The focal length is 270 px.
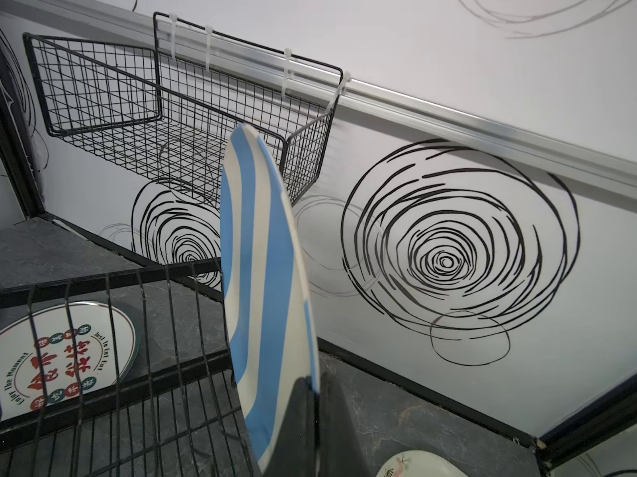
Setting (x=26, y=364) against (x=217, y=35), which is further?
(x=26, y=364)

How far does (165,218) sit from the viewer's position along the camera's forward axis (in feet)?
1.852

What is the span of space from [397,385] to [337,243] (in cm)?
28.7

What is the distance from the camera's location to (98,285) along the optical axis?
233mm

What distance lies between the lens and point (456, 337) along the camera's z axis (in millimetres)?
463

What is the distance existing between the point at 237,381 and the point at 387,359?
1.343 ft

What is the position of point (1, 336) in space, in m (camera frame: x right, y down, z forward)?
(-0.461, 0.133, 0.381)

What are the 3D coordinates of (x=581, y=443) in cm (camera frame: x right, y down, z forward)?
(42.7, 31.1, 44.1)

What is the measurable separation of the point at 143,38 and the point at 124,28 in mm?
34

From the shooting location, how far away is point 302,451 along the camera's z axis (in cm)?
6.2

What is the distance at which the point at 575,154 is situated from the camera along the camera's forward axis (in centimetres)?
28.3

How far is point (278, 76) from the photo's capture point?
32.8 centimetres

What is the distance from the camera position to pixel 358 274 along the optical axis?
47.3cm

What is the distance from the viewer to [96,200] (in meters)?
0.600

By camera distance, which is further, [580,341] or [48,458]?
[580,341]

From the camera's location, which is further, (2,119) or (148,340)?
(2,119)

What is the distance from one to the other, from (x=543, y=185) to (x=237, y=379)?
1.286 feet
